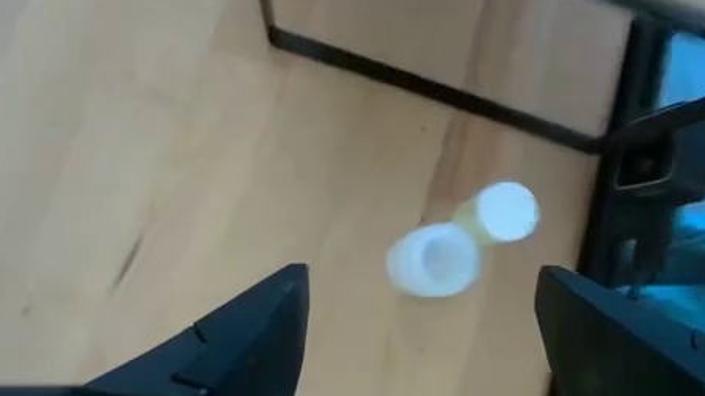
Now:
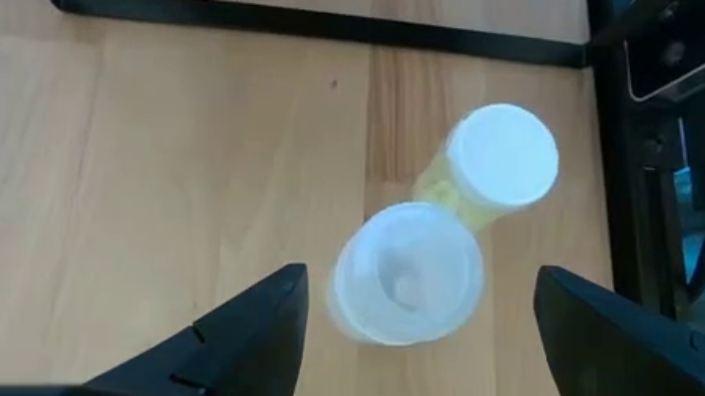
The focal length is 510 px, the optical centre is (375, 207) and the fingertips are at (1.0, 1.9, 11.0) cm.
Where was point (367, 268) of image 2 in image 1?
[415, 253]
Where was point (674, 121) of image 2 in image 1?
[639, 209]
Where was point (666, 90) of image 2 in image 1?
[634, 188]
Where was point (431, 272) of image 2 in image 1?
[451, 263]
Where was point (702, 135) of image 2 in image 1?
[647, 224]
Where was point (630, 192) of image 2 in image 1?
[597, 244]
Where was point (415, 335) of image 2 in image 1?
[435, 292]
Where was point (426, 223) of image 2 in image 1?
[454, 236]
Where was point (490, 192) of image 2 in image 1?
[493, 229]
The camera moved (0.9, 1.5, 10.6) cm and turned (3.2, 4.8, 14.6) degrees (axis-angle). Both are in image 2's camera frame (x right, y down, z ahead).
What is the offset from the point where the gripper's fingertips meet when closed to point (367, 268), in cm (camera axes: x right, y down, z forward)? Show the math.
Same point in image 1: (415, 253)
Lens distortion: small, but there's too little parallax to triangulate reliably
Depth by eye ≈ 11.7 cm
Right of the camera = (x - centre x) · depth / focal length = (367 - 375) · 11.7 / 510 = -0.2 cm
Down from the camera = (y - centre y) · depth / focal length = (268 - 207) · 11.7 / 510 = 1.4 cm
Offset = (right, down, depth) - fingertips = (-0.2, 1.4, 11.7) - (1.0, 1.9, 11.0) = (-1.2, -0.5, 0.7) cm
Between the fingers? maybe
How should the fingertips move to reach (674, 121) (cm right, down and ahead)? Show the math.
Same point in image 1: (639, 209)
Lens distortion: small
Without the rotation = (639, 209) rotated by (-3.2, -4.8, -14.6) degrees = (583, 178)
Parallax in x = 583 - 674 = -91 px
Pixels from centre = 583 - 375 = 208 px
Depth = (focal length · move right - pixels from centre · move ahead) / parallax = (510 · 0.9 - 208 · 10.6) / (-91) = (459 - 2204.8) / (-91) = -1745.8 / (-91) = 19.2 cm
Right of the camera = (x - centre x) · depth / focal length = (674 - 375) · 19.2 / 510 = 11.3 cm
Down from the camera = (y - centre y) · depth / focal length = (121 - 207) · 19.2 / 510 = -3.2 cm
Offset = (right, down, depth) - fingertips = (11.3, -3.2, 19.2) - (1.0, 1.9, 11.0) = (10.3, -5.1, 8.2) cm
Between the fingers? no
